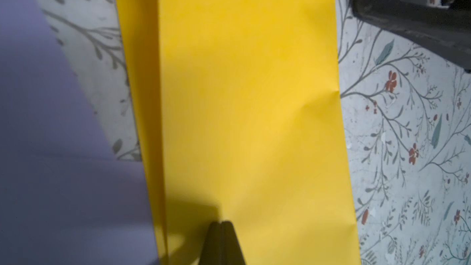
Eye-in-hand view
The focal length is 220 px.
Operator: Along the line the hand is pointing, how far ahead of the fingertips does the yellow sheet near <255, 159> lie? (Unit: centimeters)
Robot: 1.7 cm.
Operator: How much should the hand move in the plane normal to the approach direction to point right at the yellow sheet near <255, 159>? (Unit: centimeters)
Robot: Right by 1.7 cm and up by 2.2 cm.
